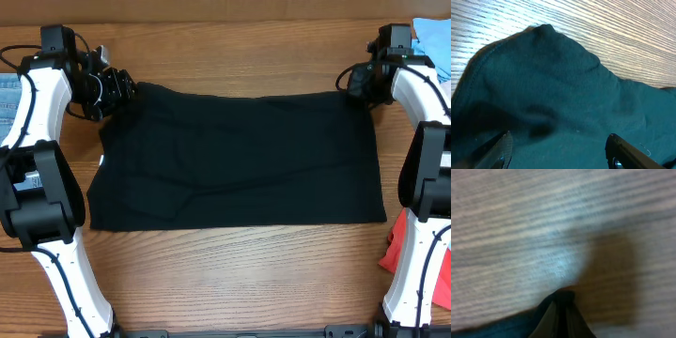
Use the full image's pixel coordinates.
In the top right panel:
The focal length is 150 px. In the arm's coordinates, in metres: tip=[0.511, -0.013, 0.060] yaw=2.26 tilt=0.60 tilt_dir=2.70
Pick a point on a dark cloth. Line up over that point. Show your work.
Dark cloth: pixel (550, 84)
Where the gripper would land: (528, 110)
Error right in the image ≈ 0.020 m
Error up in the image ≈ 0.023 m
Image right, in the arm's axes = (cos(yaw), sin(yaw)) = (cos(2.26), sin(2.26)) = (-0.636, 0.772)
Image up, in the arm's axes = (-sin(yaw), cos(yaw)) = (-0.772, -0.636)
Move = error right × image right + error up × image up = 0.020 × (-0.636, 0.772) + 0.023 × (-0.772, -0.636) = (-0.030, 0.001) m
Target = tip + move = (0.511, -0.013) + (-0.030, 0.001) = (0.481, -0.012) m
Length of the move = √((-0.030)² + 0.001²) = 0.030 m
Lined up to begin with (within 0.02 m)? 0.030 ≥ 0.02, so no
